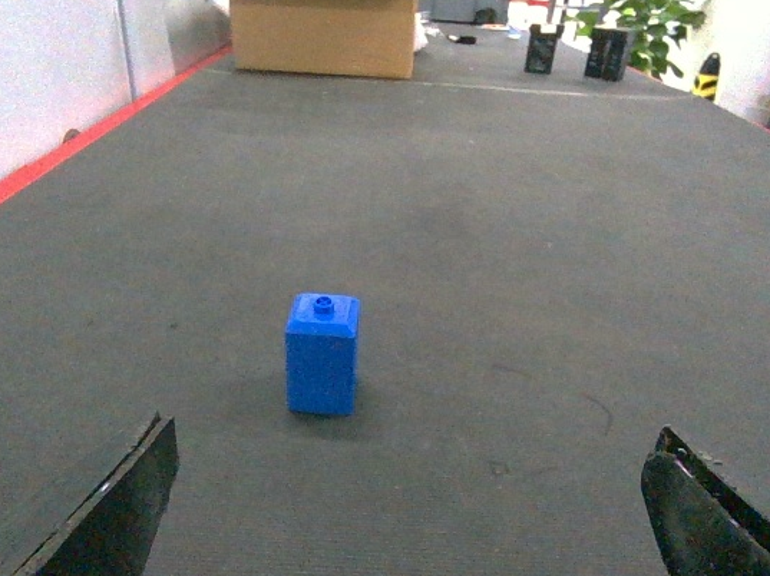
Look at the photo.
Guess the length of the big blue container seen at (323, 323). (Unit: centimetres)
8.2 cm

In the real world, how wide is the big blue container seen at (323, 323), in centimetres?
4.4 cm

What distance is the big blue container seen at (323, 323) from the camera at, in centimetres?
36.6 cm

